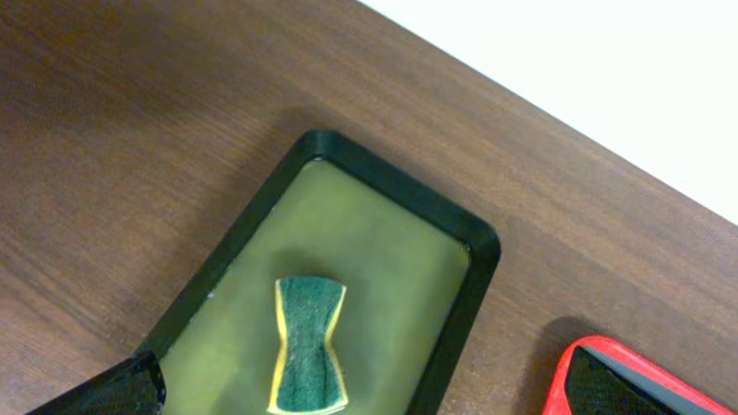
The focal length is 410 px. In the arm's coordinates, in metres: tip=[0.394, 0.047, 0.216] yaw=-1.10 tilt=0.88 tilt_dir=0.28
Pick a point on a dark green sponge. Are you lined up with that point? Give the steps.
Dark green sponge: at (309, 395)
Spot straight below the gripper: (297, 390)
Gap right in the picture ≈ 0.008 m
Gap up in the picture ≈ -0.003 m
Picture right, in the arm's axes = (cos(yaw), sin(yaw)) = (cos(-1.10), sin(-1.10)) = (0.454, -0.891)
Picture up, in the arm's axes = (-sin(yaw), cos(yaw)) = (0.891, 0.454)
Move = gap right * picture right + gap up * picture up = 0.008 * (0.454, -0.891) + (-0.003) * (0.891, 0.454) = (0.001, -0.008) m
Target = tip + move = (0.394, 0.047) + (0.001, -0.008) = (0.395, 0.039) m
Distance to move = sqrt(0.001^2 + (-0.008)^2) = 0.008 m
Lined up (within 0.02 m)? 0.008 < 0.02, so yes
